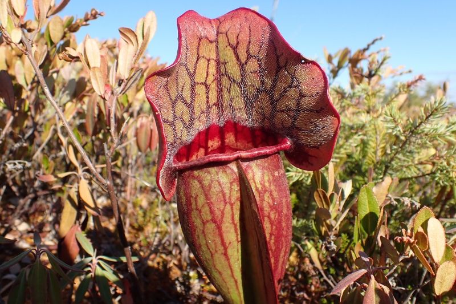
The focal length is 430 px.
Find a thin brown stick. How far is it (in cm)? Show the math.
Location: (90, 163)
Opposite edges: (24, 35), (142, 302)
Span in pixels = sqrt((142 - 24)^2 + (302 - 35)^2) = 292 px
Physical span ≈ 16.0 cm
Depth = focal length * physical span / span in pixels = 430 * 16.0 / 292 = 23.6 cm
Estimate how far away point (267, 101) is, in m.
0.232
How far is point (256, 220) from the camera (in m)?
0.207
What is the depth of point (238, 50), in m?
0.228
